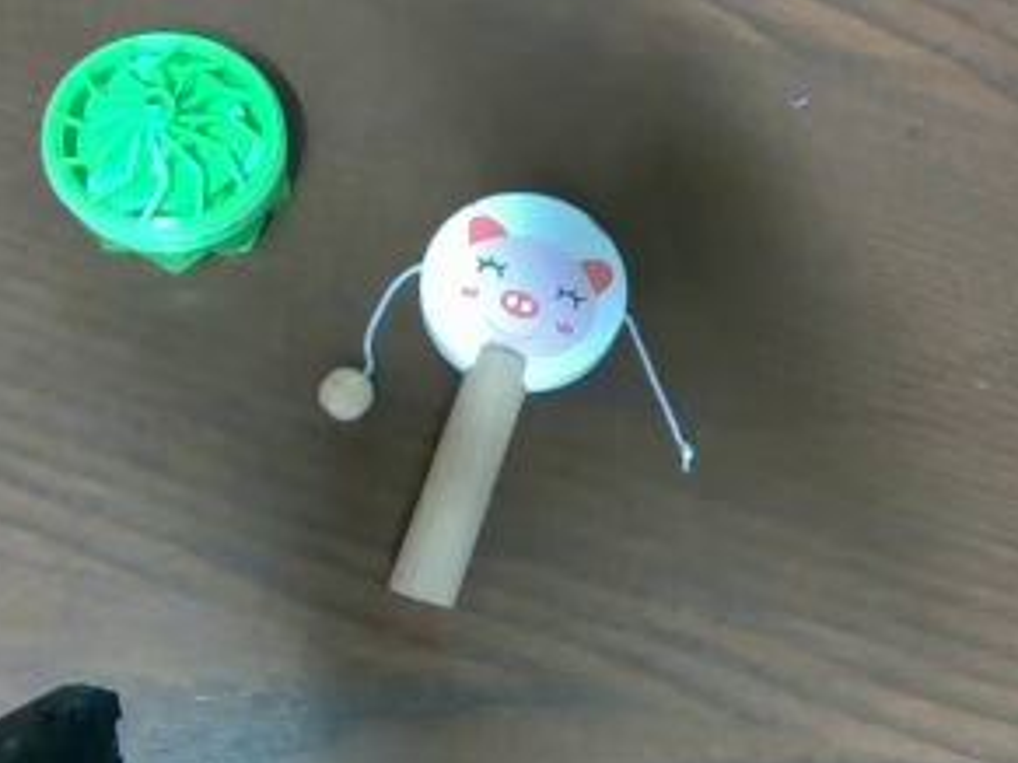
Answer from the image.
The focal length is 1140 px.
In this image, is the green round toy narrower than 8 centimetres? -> Yes.
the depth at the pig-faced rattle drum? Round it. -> It's 27 centimetres away.
